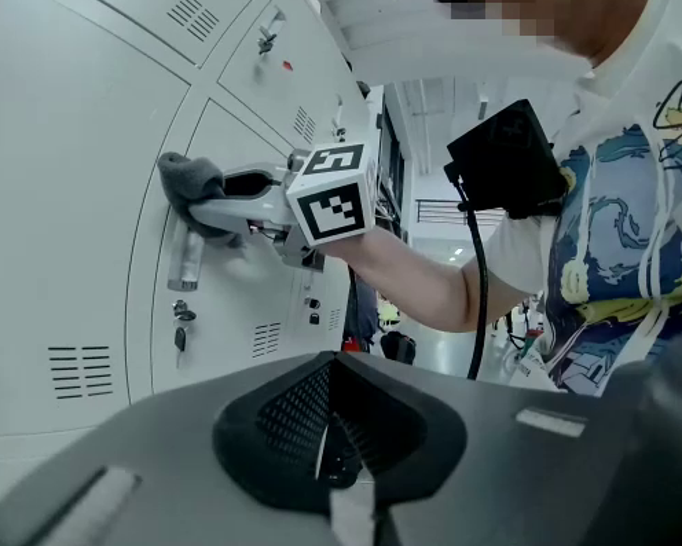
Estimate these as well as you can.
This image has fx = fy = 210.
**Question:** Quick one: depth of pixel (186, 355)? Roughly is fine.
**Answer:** 228 mm

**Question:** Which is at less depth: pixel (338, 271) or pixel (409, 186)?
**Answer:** pixel (338, 271)

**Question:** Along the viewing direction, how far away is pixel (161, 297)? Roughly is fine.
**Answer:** 194 mm

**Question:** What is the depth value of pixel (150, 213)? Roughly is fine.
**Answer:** 168 mm

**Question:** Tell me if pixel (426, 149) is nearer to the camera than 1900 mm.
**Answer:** no

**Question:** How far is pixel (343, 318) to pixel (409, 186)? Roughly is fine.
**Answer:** 5102 mm

